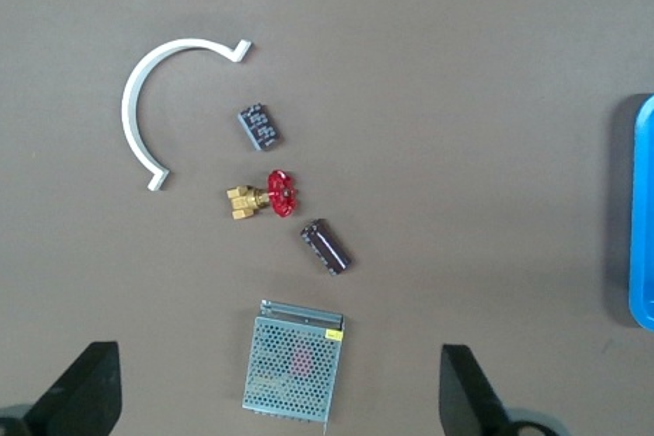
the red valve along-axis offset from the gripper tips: 0.42 m
